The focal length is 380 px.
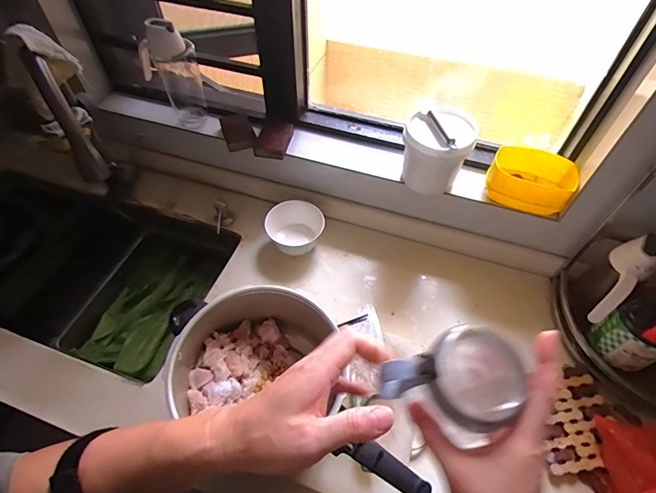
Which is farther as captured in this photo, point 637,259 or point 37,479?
point 637,259

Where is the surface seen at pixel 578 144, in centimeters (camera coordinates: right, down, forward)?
(46.0, -18.6, 69.8)

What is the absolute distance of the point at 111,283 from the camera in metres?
0.90

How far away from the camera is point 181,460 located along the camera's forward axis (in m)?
0.28

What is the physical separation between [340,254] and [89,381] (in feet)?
1.75

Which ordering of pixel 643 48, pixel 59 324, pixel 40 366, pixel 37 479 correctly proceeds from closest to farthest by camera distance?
pixel 37 479, pixel 643 48, pixel 40 366, pixel 59 324

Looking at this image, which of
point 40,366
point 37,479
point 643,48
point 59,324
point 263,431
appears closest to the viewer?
point 263,431

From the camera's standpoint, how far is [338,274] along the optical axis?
0.82 m

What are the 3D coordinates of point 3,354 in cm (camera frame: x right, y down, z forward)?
(-57.6, 19.1, 67.5)

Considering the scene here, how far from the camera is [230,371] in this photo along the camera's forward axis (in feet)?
1.86

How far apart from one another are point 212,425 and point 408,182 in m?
0.60

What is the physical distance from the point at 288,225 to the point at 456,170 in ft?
1.21

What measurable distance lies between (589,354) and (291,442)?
650 millimetres

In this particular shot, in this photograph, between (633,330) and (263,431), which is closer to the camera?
(263,431)

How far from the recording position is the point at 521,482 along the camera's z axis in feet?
0.89

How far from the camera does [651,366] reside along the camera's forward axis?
0.62 meters

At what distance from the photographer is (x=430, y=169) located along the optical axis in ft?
2.34

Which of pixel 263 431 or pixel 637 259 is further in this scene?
pixel 637 259

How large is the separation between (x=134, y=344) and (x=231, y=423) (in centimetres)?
63.9

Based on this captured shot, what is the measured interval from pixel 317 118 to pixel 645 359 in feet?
2.50

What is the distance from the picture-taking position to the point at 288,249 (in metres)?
0.80

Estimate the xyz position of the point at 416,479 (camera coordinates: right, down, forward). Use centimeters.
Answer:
(10.4, 27.4, 44.7)

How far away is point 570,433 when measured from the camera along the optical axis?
0.62 m
